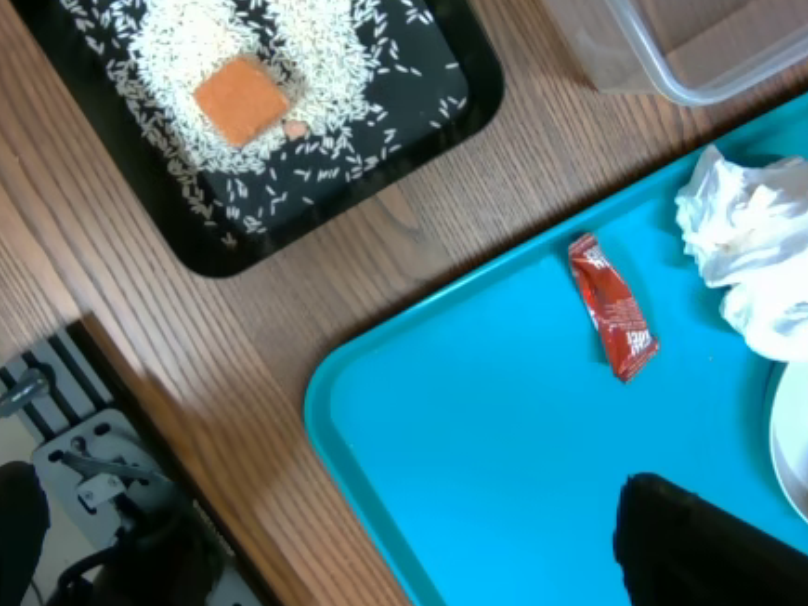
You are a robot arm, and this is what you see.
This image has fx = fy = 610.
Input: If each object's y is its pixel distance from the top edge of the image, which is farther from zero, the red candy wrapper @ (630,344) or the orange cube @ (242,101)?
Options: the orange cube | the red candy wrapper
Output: the red candy wrapper
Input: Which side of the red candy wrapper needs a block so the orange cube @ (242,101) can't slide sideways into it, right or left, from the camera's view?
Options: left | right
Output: left
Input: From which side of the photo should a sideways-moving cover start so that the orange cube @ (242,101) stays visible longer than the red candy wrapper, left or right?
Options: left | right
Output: right
